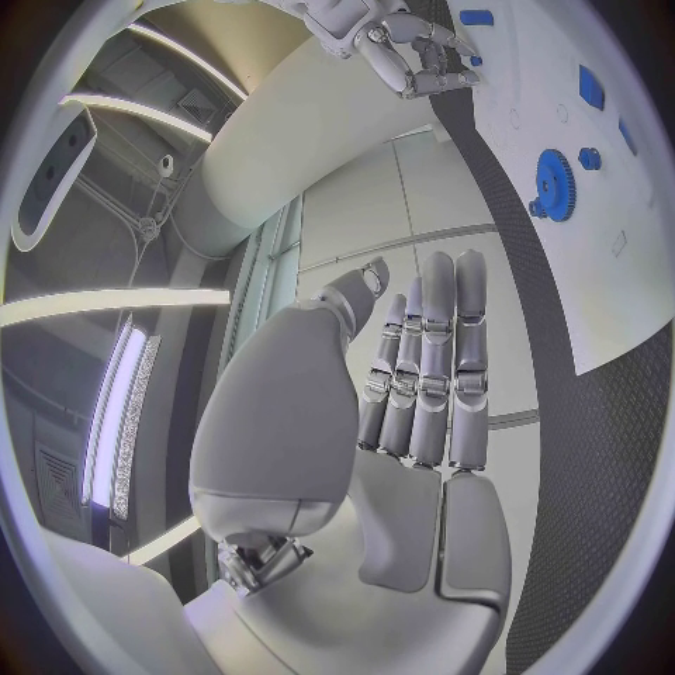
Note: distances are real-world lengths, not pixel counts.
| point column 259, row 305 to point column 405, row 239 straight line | 1.6 metres |
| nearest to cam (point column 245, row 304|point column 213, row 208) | point column 213, row 208 |
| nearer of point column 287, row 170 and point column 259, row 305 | point column 287, row 170 |
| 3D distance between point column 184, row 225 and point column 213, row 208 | 0.4 metres |
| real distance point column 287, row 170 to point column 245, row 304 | 1.1 metres |
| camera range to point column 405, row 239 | 1.1 metres |
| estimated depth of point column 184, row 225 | 1.4 metres |
